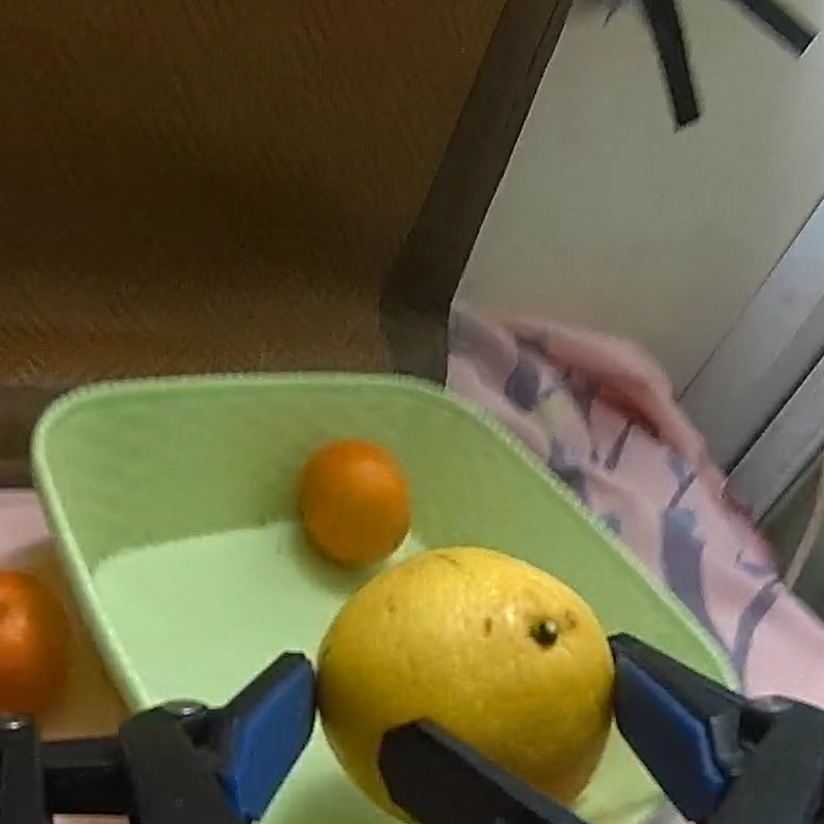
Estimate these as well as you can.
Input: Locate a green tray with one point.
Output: (109, 445)
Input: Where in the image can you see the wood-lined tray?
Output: I'd need a view that shows the wood-lined tray, and this one doesn't.
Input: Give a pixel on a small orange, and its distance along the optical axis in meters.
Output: (354, 500), 0.254 m
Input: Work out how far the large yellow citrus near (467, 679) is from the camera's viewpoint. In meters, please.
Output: 0.128 m.
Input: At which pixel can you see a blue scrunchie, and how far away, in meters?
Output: The camera can't see the blue scrunchie from here.
